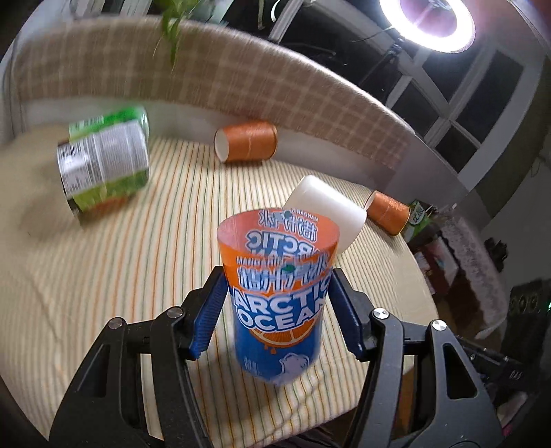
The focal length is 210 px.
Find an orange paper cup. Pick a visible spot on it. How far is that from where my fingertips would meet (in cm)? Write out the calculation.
Where the fingertips would meet: pixel (275, 273), depth ≈ 13.1 cm
Orange paper cup: pixel (253, 140), depth ≈ 30.4 cm
Forward = object depth - fingertip depth = 30.4 - 13.1 = 17.3 cm
Right of the fingertips ≈ -3.4 cm
Down from the fingertips ≈ -15.1 cm
Total distance = √(forward² + right² + down²) = √(17.3² + (-3.4)² + (-15.1)²) = 23.2 cm
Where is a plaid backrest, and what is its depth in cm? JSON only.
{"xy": [232, 72], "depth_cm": 26.0}
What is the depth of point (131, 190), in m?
0.180
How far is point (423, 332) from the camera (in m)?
0.062
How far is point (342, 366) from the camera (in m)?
0.182
